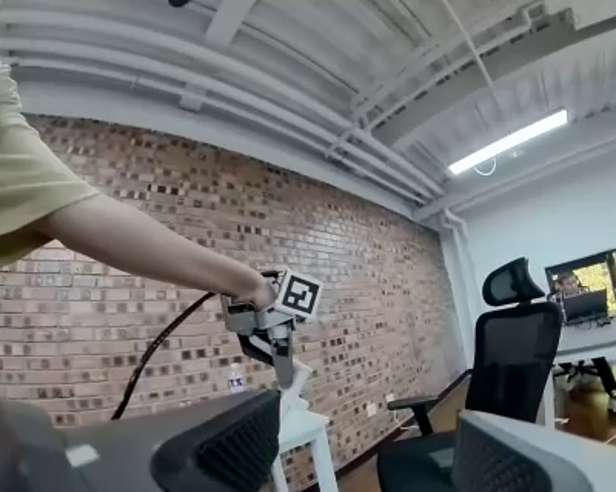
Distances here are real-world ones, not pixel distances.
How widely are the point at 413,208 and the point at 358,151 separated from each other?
1555 millimetres

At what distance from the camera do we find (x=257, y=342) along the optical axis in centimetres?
37.1

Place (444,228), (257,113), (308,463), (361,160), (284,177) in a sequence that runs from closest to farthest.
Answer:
(308,463) → (257,113) → (284,177) → (361,160) → (444,228)

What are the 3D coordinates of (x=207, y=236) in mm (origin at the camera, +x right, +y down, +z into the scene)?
(-590, -66, 1373)

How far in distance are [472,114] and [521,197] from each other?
1455 mm

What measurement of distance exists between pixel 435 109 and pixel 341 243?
1.453 meters

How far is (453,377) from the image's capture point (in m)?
2.307

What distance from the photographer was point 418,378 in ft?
6.303

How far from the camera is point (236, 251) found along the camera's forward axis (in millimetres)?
1442

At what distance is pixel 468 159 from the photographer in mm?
1794

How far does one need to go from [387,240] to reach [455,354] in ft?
6.216

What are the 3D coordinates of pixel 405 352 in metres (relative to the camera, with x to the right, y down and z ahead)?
(0.927, 1.038, 1.960)

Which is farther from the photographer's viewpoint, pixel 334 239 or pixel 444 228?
pixel 444 228

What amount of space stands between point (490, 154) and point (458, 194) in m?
0.897

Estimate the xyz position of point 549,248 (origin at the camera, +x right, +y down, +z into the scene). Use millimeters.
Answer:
(3046, -94, 2016)

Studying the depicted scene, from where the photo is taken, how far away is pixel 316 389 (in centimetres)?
135.0

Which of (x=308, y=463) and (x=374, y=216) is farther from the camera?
(x=374, y=216)

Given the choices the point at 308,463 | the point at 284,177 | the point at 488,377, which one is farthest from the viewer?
the point at 284,177

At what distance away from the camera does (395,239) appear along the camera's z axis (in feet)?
8.319

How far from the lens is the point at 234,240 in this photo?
1.464 metres

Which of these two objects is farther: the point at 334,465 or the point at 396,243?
the point at 396,243

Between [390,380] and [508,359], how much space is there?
4.491ft

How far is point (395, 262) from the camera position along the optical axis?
93.55 inches
